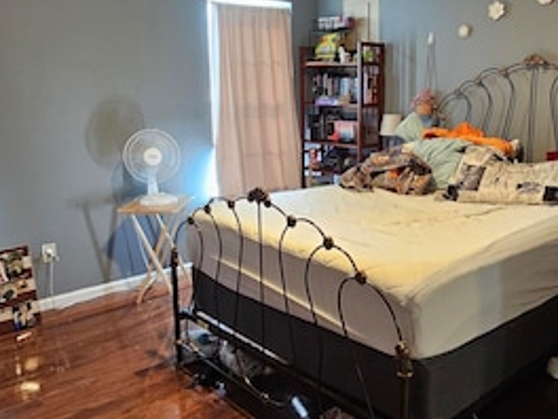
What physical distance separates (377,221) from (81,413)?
1569 mm

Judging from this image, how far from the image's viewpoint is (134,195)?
4.13 meters

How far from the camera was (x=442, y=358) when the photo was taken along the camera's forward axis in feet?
6.12

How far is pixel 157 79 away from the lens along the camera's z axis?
4060 millimetres

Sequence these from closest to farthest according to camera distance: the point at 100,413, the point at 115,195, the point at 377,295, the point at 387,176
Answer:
the point at 377,295
the point at 100,413
the point at 387,176
the point at 115,195

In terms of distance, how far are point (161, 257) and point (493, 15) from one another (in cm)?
279

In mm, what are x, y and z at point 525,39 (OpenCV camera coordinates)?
(1549, -1066, 3419)

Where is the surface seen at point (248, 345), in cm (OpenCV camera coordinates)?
(-12, 60, 256)

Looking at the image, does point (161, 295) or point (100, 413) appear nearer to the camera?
point (100, 413)

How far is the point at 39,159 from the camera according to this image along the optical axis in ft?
12.1

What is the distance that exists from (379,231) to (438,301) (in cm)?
67

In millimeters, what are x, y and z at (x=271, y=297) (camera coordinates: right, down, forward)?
(-21, 365, 2404)

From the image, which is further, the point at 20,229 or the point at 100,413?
the point at 20,229

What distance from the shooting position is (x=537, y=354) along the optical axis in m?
2.36

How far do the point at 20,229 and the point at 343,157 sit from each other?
7.92ft

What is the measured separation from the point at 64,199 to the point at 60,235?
235 millimetres

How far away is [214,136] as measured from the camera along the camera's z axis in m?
4.42

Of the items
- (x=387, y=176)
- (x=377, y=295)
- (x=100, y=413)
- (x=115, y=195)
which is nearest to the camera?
(x=377, y=295)

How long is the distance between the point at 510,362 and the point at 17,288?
2.83 m

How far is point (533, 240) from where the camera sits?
2.26 meters

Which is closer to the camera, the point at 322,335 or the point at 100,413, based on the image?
the point at 322,335

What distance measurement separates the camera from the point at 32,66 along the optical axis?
3.57 meters

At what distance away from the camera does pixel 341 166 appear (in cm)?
466
